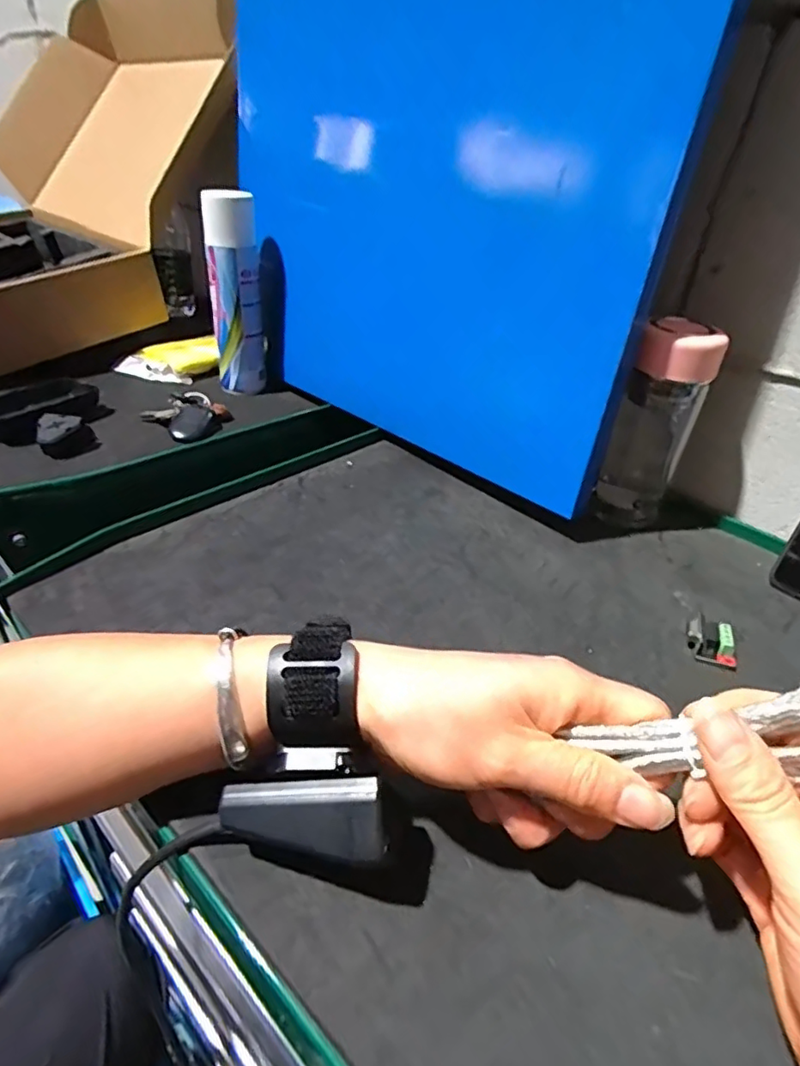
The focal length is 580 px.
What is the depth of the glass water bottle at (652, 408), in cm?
46.0
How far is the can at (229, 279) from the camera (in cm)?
62.4
